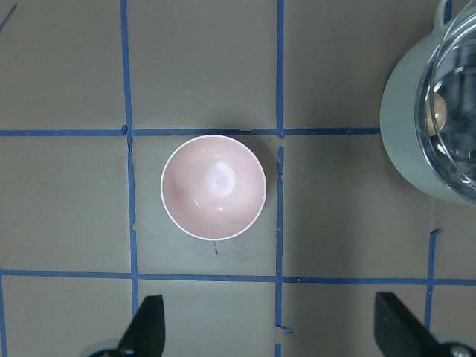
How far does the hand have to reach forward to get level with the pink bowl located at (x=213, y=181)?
38.3 cm
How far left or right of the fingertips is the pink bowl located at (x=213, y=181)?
left by 5.4 cm
